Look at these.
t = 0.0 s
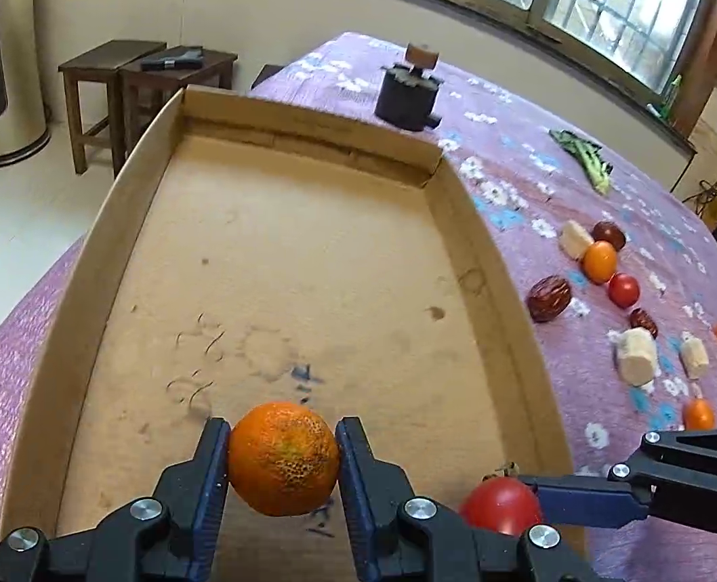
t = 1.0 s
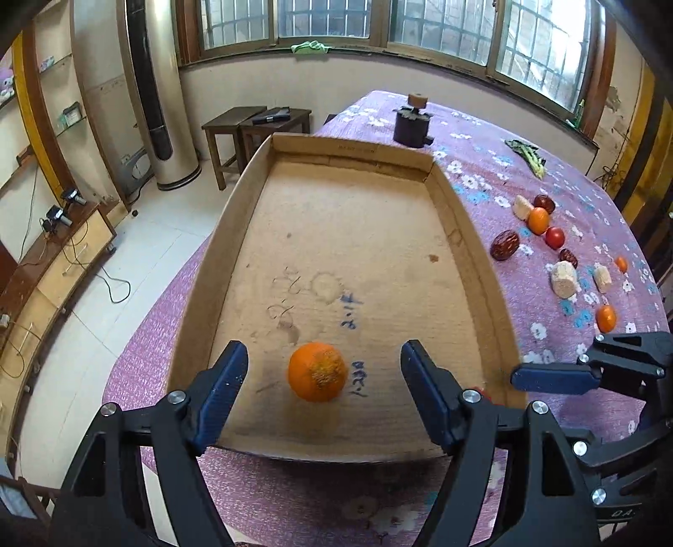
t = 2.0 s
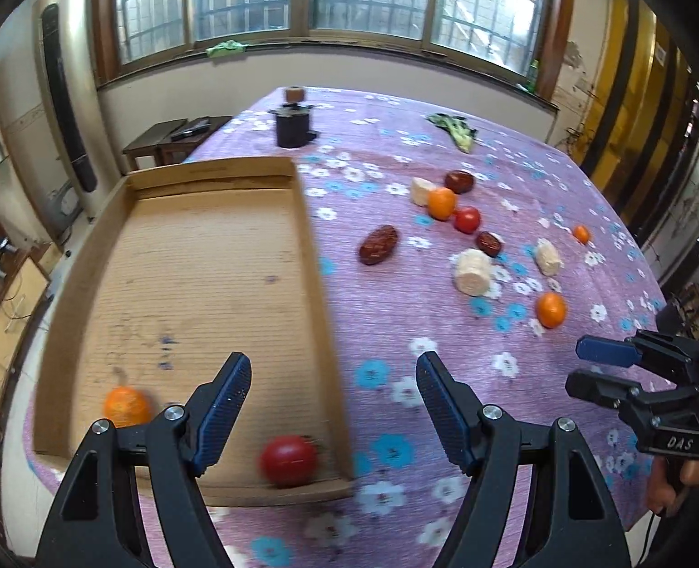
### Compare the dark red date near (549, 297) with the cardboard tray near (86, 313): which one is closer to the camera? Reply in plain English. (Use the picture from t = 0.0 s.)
The cardboard tray is in front.

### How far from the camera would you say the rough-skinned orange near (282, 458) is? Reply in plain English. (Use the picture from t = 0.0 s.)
9.8 cm.

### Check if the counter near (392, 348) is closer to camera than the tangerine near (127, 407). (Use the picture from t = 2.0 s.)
no

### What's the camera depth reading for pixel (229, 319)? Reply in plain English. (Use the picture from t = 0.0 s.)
18.0 cm, roughly.

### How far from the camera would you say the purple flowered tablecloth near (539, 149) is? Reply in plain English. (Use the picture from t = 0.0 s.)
Around 53.3 cm.

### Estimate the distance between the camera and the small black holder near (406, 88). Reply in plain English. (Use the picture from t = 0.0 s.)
Somewhere near 38.9 cm.

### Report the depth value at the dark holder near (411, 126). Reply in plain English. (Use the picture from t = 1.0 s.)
About 35.1 cm from the camera.

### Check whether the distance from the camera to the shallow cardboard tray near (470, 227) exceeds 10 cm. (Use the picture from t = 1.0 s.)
yes

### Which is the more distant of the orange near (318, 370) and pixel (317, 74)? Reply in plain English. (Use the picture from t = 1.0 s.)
Pixel (317, 74) is farther.

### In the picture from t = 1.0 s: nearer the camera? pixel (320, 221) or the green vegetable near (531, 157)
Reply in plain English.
Pretty sure it's pixel (320, 221).

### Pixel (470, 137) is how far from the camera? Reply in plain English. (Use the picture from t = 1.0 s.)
45.3 cm, roughly.

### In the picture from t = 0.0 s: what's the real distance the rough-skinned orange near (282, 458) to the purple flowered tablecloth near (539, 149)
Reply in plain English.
Looks like 57.2 cm.

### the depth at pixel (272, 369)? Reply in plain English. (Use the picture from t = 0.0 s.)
Around 17.1 cm.

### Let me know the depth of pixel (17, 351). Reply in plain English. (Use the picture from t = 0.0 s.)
14.1 cm or so.

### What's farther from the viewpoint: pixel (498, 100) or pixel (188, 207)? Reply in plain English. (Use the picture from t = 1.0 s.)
The more distant is pixel (188, 207).

